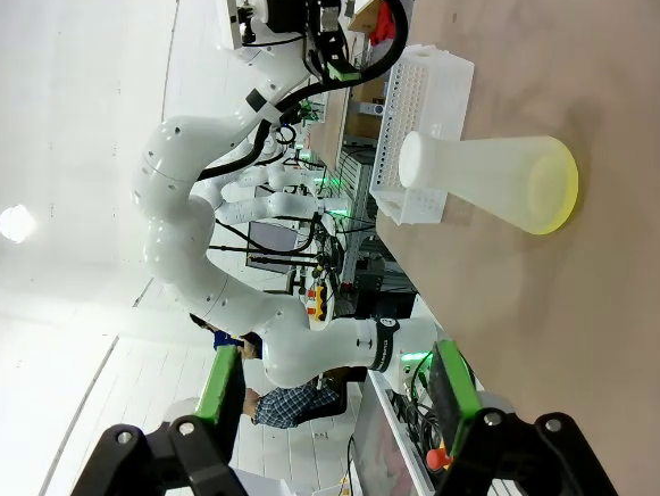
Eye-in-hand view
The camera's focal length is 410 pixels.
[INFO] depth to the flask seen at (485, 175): 11.5 inches
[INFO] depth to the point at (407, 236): 32.1 inches
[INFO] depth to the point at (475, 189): 11.7 inches
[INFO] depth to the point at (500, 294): 18.9 inches
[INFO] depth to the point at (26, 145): 142.6 inches
